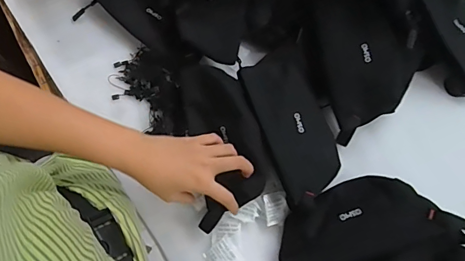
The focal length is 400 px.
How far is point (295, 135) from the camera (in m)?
0.519
